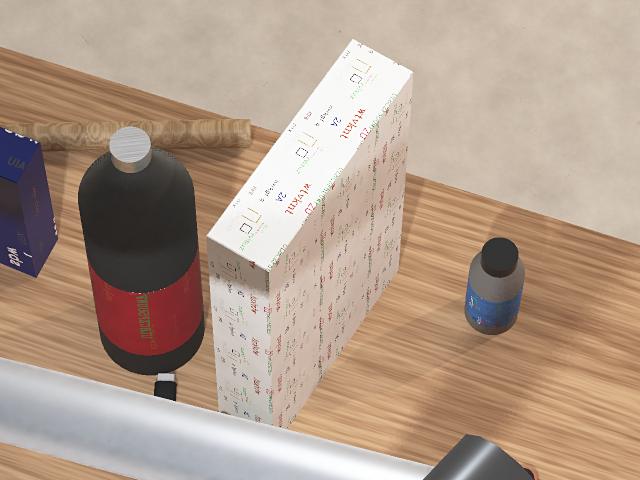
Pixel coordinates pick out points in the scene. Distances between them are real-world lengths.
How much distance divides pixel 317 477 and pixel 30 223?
26.74 inches

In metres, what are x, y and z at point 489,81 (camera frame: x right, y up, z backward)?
(0.200, 0.187, -2.993)

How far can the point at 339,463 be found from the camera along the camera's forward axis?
1.445 metres

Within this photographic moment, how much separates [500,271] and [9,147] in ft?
1.321

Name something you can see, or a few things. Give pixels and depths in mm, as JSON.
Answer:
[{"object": "box", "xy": [310, 239], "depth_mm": 1839}]

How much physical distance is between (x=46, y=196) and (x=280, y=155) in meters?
0.322

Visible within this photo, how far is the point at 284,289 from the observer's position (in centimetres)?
184.5

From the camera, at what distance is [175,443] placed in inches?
58.87

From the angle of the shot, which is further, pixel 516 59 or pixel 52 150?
pixel 516 59

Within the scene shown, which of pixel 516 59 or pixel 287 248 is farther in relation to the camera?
pixel 516 59

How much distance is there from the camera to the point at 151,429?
4.940 ft

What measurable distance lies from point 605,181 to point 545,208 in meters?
0.079

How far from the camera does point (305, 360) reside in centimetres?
201.4

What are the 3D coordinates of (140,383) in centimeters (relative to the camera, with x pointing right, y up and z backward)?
(-14.8, -11.9, -209.7)

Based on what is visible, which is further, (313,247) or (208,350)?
(208,350)

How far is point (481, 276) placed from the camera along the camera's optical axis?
205.0 centimetres

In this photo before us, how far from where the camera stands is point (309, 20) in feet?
9.942

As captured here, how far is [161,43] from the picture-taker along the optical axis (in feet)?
9.889
